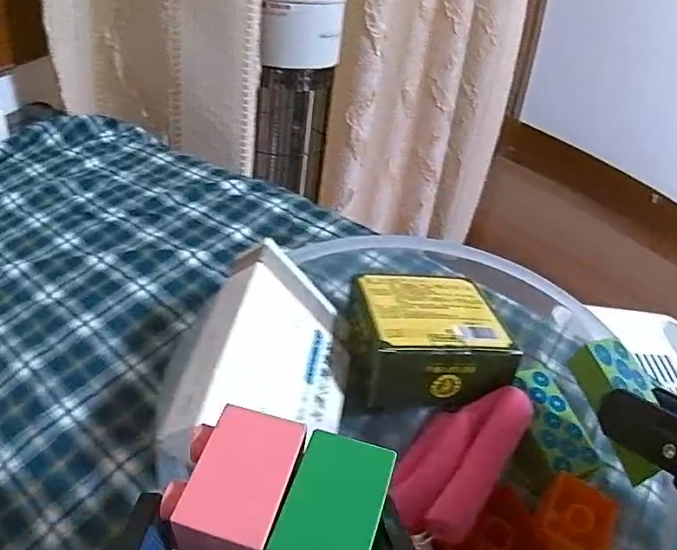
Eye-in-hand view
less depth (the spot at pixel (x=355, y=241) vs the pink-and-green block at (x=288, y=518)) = pink-and-green block at (x=288, y=518)
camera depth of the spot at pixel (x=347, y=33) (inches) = 30.8
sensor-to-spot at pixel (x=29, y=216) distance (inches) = 12.8
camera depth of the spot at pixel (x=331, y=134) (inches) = 35.2
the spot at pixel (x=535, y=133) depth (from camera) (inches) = 94.1
